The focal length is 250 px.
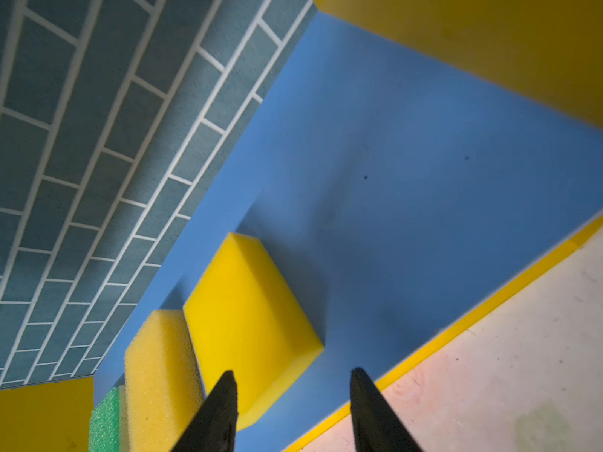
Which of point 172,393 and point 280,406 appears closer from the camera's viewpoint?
point 280,406

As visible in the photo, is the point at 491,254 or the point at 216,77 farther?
the point at 216,77

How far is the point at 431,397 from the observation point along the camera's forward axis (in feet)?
0.724

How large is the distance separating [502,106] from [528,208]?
0.137 ft

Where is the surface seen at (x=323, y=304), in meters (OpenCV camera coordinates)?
(0.012, 0.039, 0.134)

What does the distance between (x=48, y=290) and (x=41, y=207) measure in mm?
171

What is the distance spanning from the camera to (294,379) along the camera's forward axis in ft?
0.432

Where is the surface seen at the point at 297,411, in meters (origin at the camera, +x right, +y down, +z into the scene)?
(-0.002, 0.093, 0.133)

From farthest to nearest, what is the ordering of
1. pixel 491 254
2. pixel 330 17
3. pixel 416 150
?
pixel 330 17 > pixel 416 150 > pixel 491 254

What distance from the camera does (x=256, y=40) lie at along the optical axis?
0.981 ft

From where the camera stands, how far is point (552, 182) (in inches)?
3.74

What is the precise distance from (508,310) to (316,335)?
17.0 centimetres

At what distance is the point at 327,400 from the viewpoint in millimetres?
125

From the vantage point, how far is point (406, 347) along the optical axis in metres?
0.110

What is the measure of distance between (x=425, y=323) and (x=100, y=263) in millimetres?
491

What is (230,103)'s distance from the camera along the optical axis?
0.333 meters

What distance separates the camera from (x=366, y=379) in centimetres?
8.5

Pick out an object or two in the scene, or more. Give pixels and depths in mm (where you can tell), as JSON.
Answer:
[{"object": "bright yellow sponge", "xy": [250, 325], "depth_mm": 128}, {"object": "green sponge", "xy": [107, 423], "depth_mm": 236}, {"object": "yellow side panel", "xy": [508, 58]}, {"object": "paler yellow sponge", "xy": [159, 364], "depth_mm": 180}]
